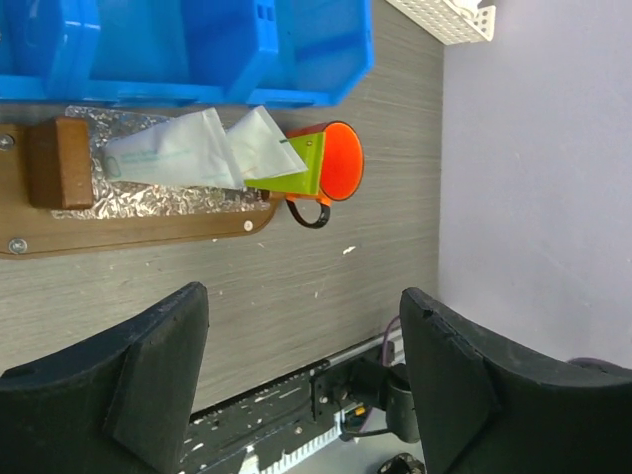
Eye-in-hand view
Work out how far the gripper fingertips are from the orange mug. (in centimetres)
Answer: 38.0 centimetres
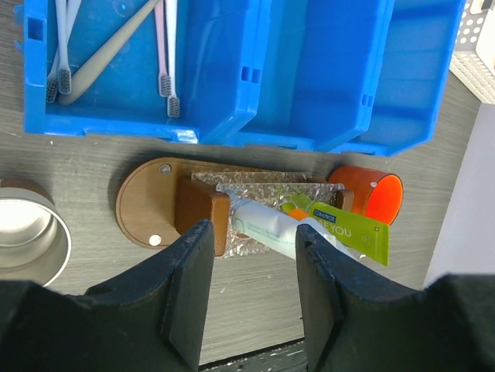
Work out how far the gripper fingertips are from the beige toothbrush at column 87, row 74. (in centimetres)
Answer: 23.4 centimetres
